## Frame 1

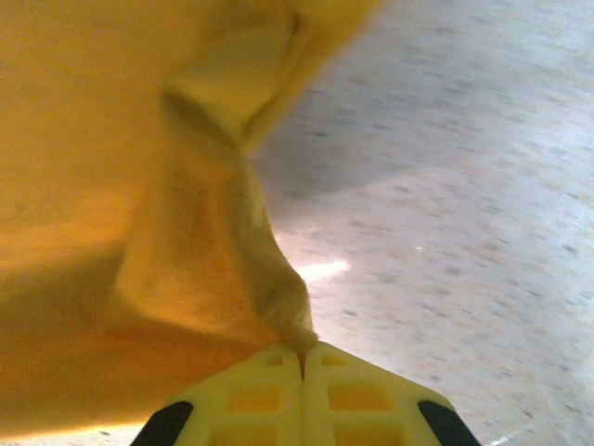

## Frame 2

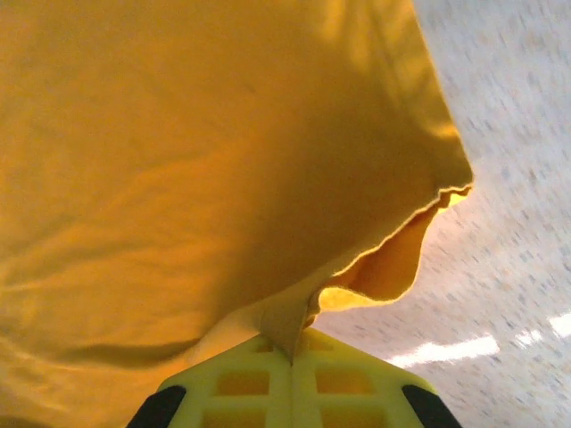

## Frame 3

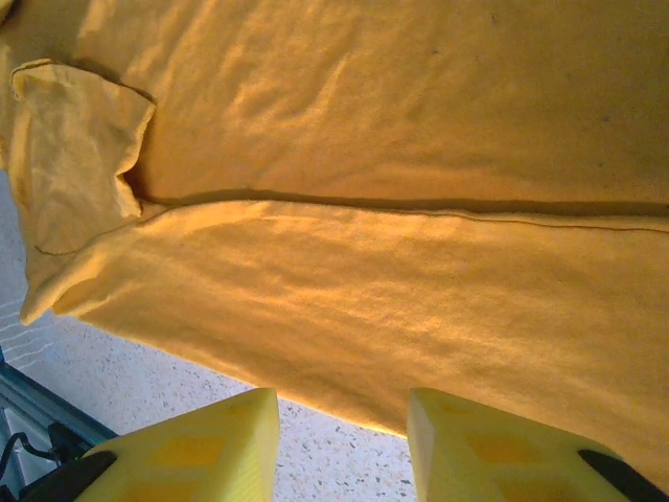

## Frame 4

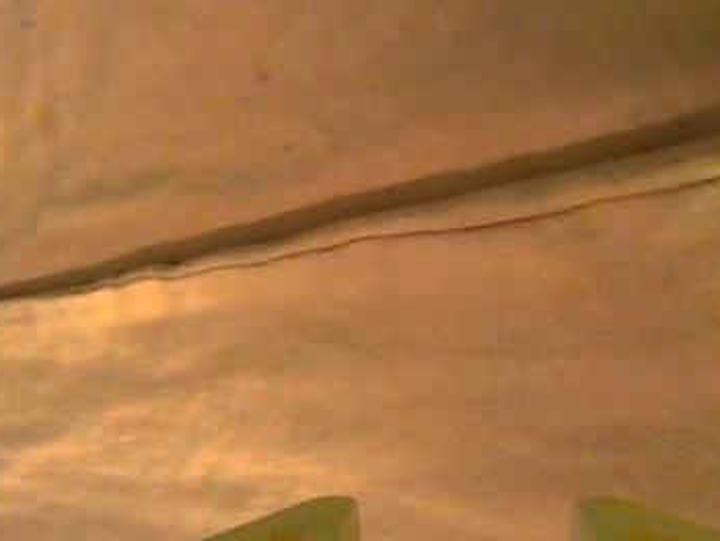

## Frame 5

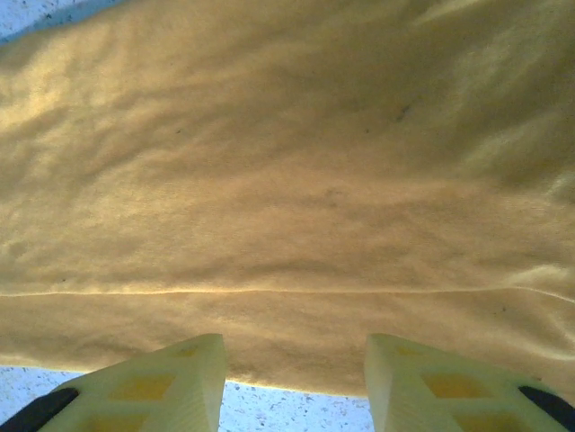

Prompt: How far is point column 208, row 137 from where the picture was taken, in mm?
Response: 154mm from the camera.

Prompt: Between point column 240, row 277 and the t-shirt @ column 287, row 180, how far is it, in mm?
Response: Best guess: 56mm.

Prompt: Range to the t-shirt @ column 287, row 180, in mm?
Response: I'd estimate 151mm.

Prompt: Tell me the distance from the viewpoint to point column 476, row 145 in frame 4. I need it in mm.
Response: It's 139mm away.

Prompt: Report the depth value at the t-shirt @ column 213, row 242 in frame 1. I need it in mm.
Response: Estimated at 129mm.

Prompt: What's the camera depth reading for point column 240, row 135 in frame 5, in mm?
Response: Somewhere near 150mm.

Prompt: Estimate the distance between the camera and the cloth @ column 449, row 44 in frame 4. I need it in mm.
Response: Somewhere near 135mm.

